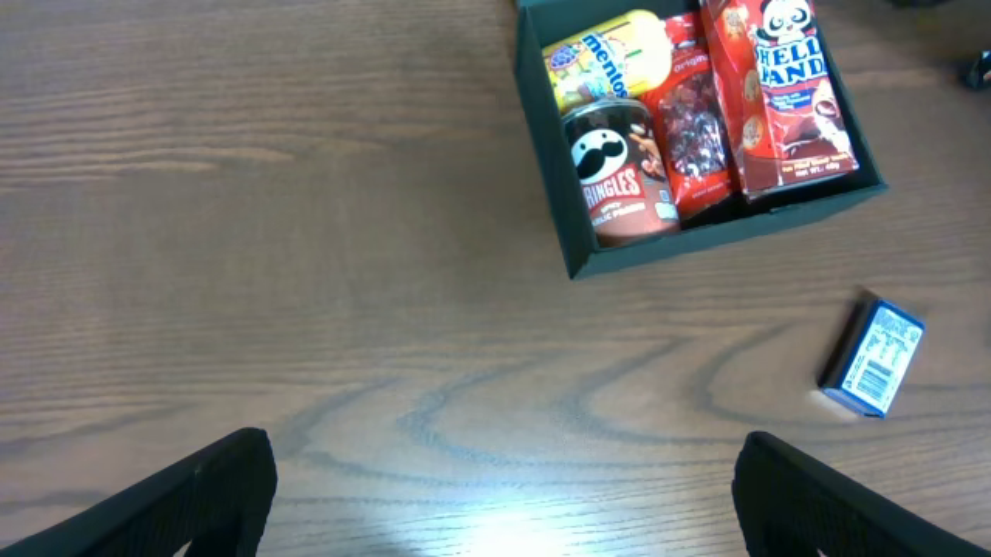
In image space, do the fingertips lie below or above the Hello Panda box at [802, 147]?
below
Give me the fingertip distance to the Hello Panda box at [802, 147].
approx. 0.317 m
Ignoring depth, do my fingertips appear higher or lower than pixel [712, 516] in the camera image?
higher
